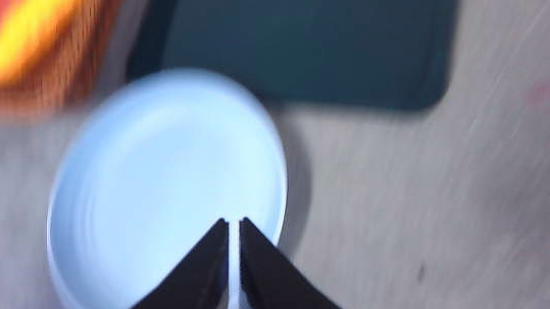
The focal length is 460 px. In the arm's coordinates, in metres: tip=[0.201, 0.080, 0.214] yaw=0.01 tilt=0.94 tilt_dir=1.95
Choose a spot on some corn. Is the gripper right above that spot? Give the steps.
Corn: at (36, 16)
Going straight down, the gripper lands at: (375, 306)
Error right in the picture ≈ -0.274 m
Error up in the picture ≈ 0.268 m
Picture right, in the arm's axes = (cos(yaw), sin(yaw)) = (cos(0.01), sin(0.01)) = (1.000, 0.010)
Picture up, in the arm's axes = (-sin(yaw), cos(yaw)) = (-0.010, 1.000)
Move = error right × picture right + error up × picture up = -0.274 × (1.000, 0.010) + 0.268 × (-0.010, 1.000) = (-0.277, 0.265) m
New position = tip + move = (0.201, 0.080) + (-0.277, 0.265) = (-0.076, 0.345) m
Length of the move = √((-0.277)² + 0.265²) = 0.383 m
Lined up (within 0.02 m)? 0.383 ≥ 0.02, so no
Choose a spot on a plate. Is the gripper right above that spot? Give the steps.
Plate: at (164, 185)
Going straight down, the gripper lands at: (375, 306)
Error right in the picture ≈ -0.149 m
Error up in the picture ≈ 0.094 m
Picture right, in the arm's axes = (cos(yaw), sin(yaw)) = (cos(0.01), sin(0.01)) = (1.000, 0.010)
Picture up, in the arm's axes = (-sin(yaw), cos(yaw)) = (-0.010, 1.000)
Move = error right × picture right + error up × picture up = -0.149 × (1.000, 0.010) + 0.094 × (-0.010, 1.000) = (-0.150, 0.093) m
New position = tip + move = (0.201, 0.080) + (-0.150, 0.093) = (0.051, 0.173) m
Length of the move = √((-0.150)² + 0.093²) = 0.176 m
Lined up (within 0.02 m)? 0.176 ≥ 0.02, so no
